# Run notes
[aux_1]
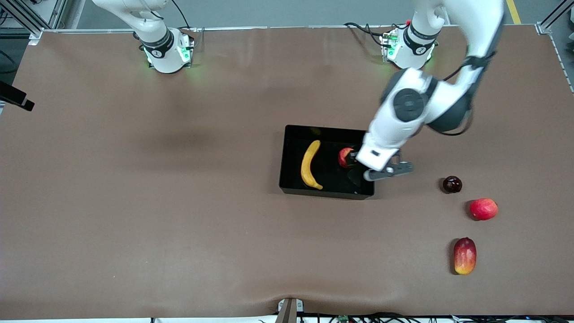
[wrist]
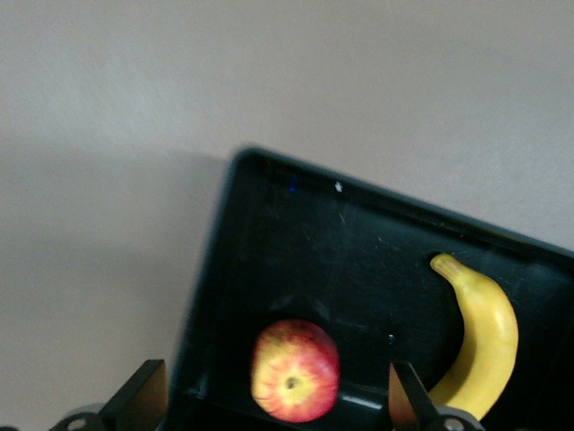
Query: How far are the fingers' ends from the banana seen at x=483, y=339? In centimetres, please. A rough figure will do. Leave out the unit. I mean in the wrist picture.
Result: 20
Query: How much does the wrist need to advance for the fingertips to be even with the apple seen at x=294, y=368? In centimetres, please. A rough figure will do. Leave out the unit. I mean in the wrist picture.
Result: 10
